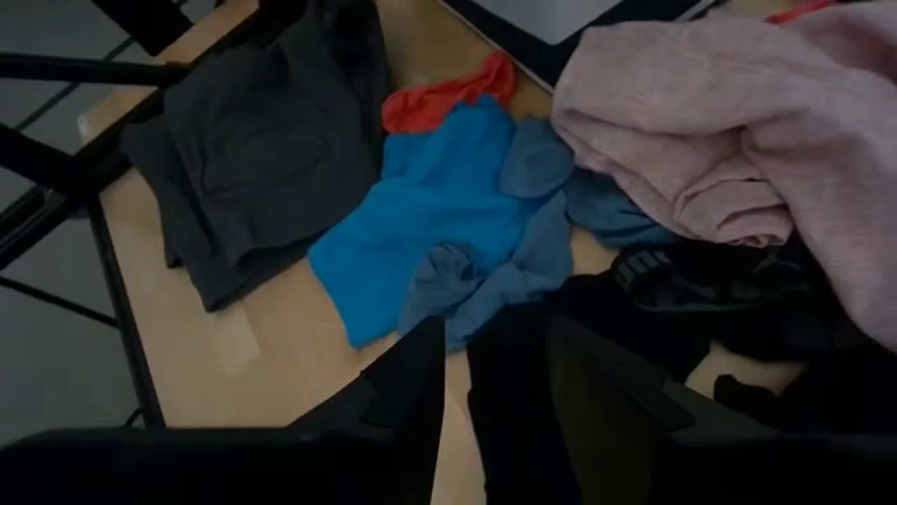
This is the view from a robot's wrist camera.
(1) Would you say the dark cloth seen at x=530, y=477 is less than 18 centimetres from the gripper's fingertips? Answer yes or no.
Solution: No.
